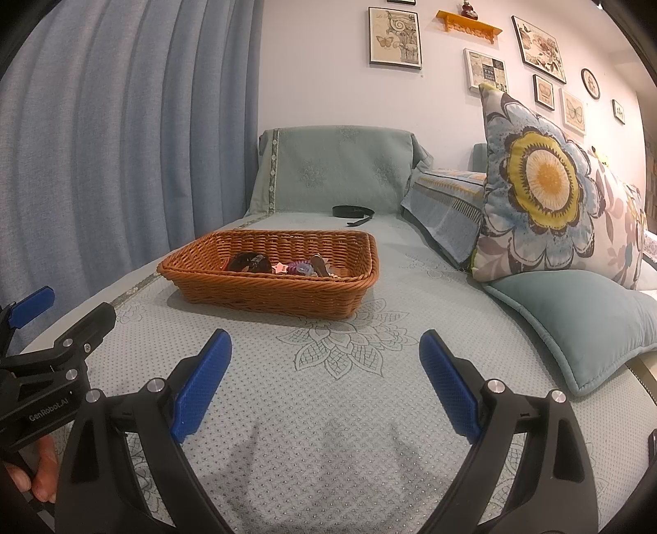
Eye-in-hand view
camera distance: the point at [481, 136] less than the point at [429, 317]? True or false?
False
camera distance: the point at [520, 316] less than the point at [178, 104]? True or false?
True
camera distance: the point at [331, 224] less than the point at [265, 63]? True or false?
True
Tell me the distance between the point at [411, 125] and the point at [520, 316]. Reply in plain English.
distance from the point at [411, 125] to the point at [520, 316] is roughly 1238 millimetres
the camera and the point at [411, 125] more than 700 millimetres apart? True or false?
True
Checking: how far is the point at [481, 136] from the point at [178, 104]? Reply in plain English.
The 3D distance between the point at [481, 136] and the point at [178, 104] comes to 1522 millimetres.
